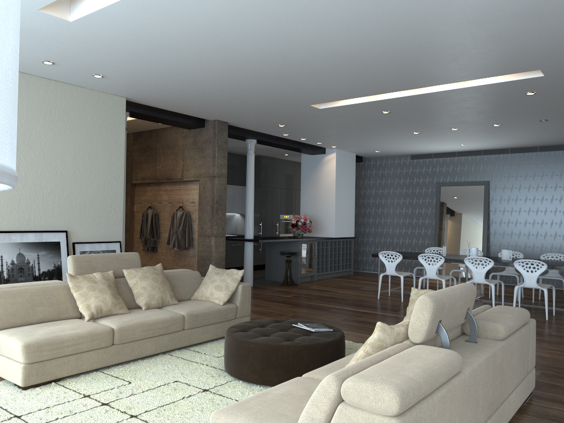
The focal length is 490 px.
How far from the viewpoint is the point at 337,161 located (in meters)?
11.4

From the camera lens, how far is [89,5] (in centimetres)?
403

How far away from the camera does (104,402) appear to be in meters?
3.43

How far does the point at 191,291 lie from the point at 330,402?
12.6 ft

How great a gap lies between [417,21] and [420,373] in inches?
121

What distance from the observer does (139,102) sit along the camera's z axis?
7.10 m

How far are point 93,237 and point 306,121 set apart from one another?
12.8 feet

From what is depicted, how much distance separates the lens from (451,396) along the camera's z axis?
2.25 m

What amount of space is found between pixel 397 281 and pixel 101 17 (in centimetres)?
851

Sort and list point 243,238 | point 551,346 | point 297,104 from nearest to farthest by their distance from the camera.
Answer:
point 551,346, point 297,104, point 243,238

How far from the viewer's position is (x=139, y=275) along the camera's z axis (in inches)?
198

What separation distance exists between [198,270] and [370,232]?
18.8 feet

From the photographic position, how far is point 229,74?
5.64 metres

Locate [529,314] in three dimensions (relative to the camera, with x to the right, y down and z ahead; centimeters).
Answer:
(184, 77, 364)

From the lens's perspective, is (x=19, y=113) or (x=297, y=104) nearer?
(x=19, y=113)

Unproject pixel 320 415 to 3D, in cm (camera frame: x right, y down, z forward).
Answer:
(16, 84, 201)

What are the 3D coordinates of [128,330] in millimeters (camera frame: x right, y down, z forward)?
(-1359, 1048, 4312)

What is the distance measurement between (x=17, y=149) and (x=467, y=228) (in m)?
9.19

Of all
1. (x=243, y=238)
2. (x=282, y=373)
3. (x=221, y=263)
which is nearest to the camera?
(x=282, y=373)

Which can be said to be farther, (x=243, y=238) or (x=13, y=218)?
(x=243, y=238)

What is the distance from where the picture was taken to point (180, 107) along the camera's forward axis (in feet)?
24.3

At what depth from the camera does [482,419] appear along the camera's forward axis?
2.65 metres
